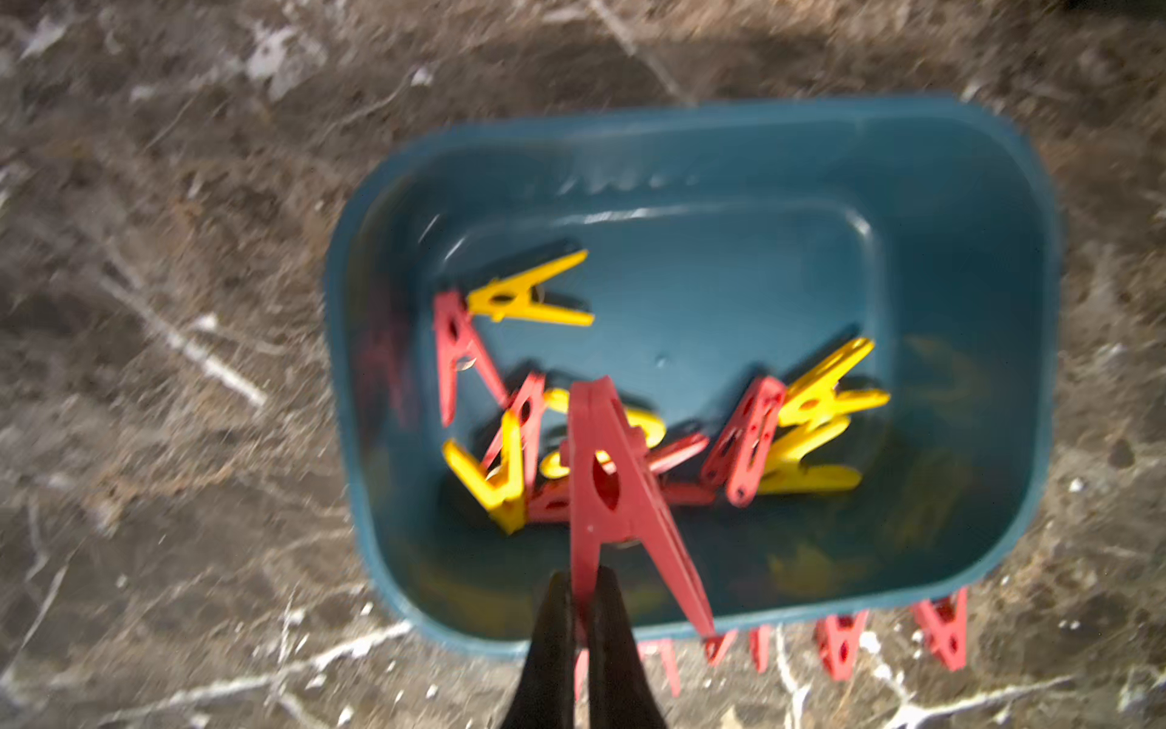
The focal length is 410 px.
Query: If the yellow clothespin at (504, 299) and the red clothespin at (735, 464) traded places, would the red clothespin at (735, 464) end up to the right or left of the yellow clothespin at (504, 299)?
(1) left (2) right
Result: (1)
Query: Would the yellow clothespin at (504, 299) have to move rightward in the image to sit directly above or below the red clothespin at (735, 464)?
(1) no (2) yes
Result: (2)
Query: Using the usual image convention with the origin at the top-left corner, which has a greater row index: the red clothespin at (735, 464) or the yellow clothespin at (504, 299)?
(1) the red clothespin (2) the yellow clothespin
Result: (1)
